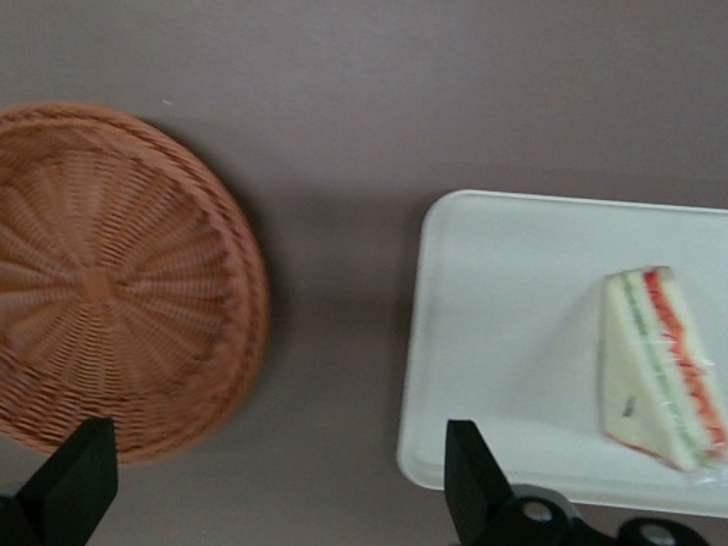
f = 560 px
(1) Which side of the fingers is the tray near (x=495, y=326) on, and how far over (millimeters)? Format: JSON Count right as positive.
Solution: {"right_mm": 153}
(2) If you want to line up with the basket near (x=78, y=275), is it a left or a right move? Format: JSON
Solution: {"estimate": "left"}
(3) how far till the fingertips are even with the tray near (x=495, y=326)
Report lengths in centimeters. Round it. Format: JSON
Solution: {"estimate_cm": 29}
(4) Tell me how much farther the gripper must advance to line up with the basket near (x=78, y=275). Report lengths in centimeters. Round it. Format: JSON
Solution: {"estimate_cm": 30}
